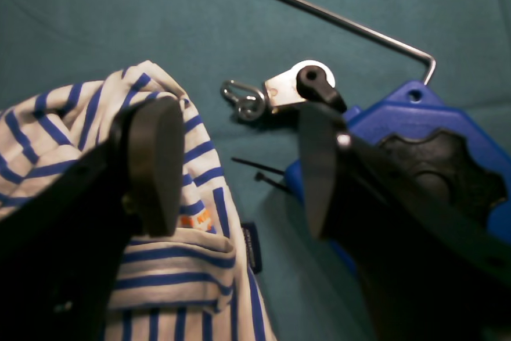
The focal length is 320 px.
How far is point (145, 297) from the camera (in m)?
0.179
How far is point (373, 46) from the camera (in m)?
0.218
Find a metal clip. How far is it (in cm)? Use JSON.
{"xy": [273, 92], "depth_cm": 20.2}
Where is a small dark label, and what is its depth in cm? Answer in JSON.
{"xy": [251, 246], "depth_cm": 20.3}
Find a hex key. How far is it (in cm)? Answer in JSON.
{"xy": [362, 30], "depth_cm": 22.0}
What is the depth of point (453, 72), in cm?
20.9
